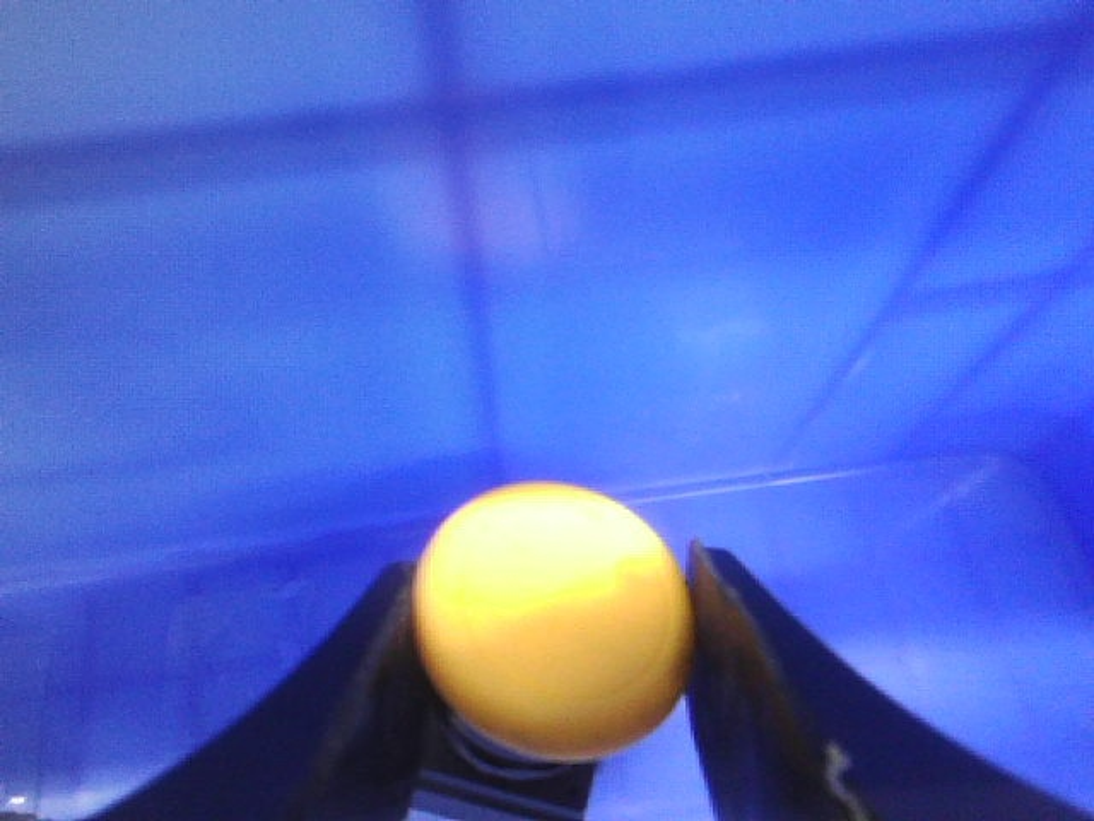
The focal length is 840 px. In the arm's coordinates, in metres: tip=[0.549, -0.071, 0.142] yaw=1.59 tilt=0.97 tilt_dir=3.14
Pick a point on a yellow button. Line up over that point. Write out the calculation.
Yellow button: pixel (552, 606)
Where the gripper would land: (563, 622)
Error right in the picture ~ -0.002 m
Error up in the picture ~ -0.001 m
Picture right, in the arm's axes = (cos(yaw), sin(yaw)) = (cos(1.59), sin(1.59)) = (-0.019, 1.000)
Picture up, in the arm's axes = (-sin(yaw), cos(yaw)) = (-1.000, -0.019)
Move = error right * picture right + error up * picture up = -0.002 * (-0.019, 1.000) + (-0.001) * (-1.000, -0.019) = (0.001, -0.002) m
Goal = tip + move = (0.549, -0.071) + (0.001, -0.002) = (0.550, -0.073) m
Length of the move = sqrt(0.001**2 + (-0.002)**2) = 0.002 m
Lined up before moving (within 0.02 m)? 0.002 < 0.02, so yes
